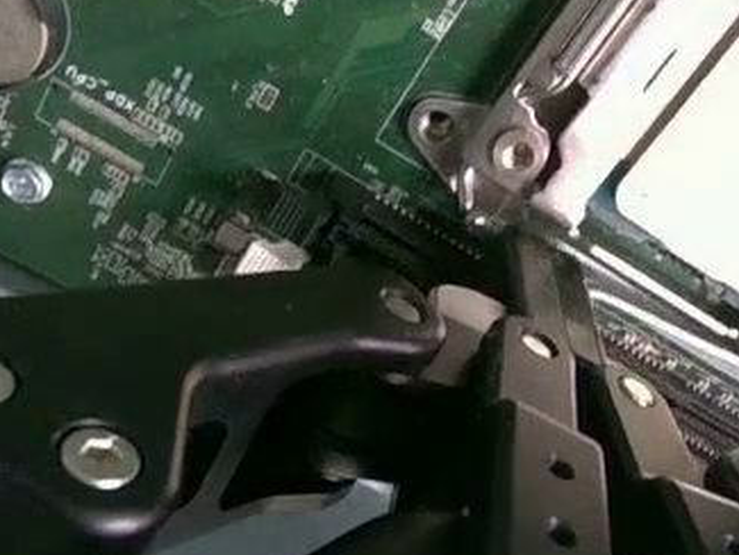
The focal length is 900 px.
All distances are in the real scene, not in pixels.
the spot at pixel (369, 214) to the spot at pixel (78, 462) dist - 9cm
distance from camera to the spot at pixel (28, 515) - 7cm
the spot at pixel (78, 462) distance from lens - 7cm
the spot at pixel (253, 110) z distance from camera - 15cm
